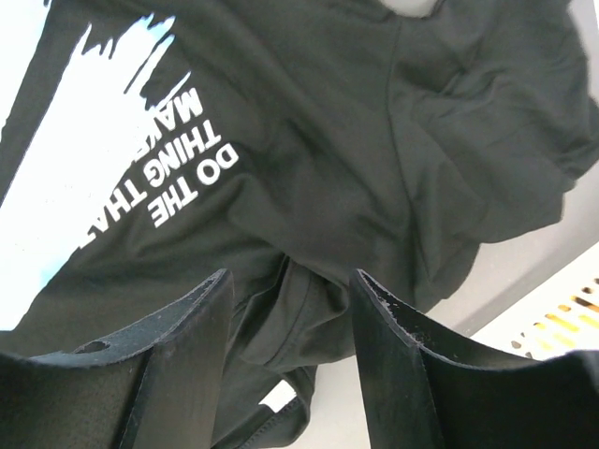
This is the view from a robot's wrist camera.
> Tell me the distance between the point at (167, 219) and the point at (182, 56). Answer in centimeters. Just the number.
8.2
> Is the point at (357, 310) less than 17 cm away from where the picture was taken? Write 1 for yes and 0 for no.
1
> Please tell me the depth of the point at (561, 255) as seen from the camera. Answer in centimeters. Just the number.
29.7
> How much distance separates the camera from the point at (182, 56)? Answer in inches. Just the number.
7.0
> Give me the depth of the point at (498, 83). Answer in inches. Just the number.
9.1
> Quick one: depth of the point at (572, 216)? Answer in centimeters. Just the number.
28.8
